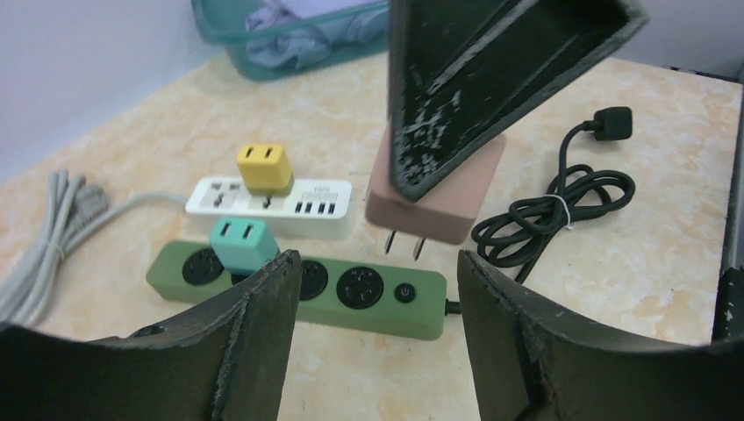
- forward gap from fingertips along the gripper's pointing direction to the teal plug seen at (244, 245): 7.3 cm
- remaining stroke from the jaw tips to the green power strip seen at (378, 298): 5.3 cm
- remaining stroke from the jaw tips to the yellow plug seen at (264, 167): 16.1 cm
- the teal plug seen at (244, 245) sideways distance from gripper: 9.5 cm to the left
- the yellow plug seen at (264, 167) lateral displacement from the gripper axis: 10.0 cm to the left
